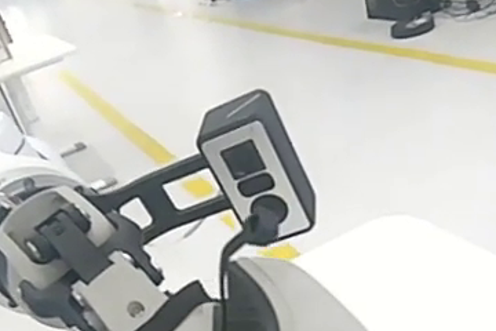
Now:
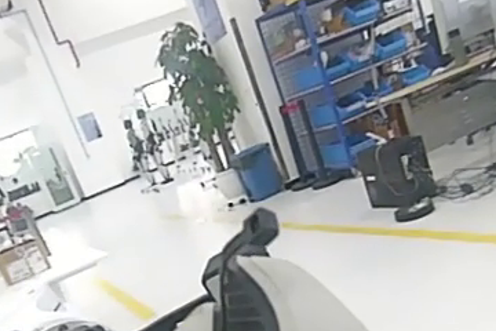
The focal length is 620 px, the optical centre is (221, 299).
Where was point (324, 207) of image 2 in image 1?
[316, 12]
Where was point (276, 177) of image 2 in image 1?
out of view
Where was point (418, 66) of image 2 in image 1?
out of view
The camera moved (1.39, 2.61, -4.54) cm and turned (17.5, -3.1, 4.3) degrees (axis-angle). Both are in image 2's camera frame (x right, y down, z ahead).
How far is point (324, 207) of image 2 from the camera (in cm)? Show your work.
Same point in image 1: (316, 12)
Lens distortion: small
Without the rotation = (316, 12) rotated by (-17.5, 3.1, -4.3) degrees = (328, 211)
Shift in x = 328 - 324 = 4 px, too small to triangulate
Depth ≈ 452.6 cm
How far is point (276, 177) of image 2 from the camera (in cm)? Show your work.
Same point in image 1: out of view, so can't triangulate
Depth ≈ 535.2 cm
